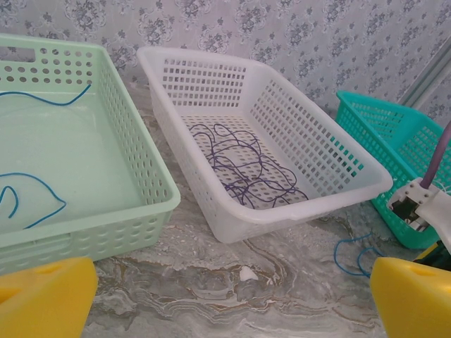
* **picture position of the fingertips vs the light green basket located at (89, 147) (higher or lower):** lower
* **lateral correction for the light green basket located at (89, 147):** left
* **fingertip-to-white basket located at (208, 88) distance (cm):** 44
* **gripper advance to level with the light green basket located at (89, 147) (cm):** 28
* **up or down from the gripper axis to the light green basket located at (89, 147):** down
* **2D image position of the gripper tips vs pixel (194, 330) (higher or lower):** higher
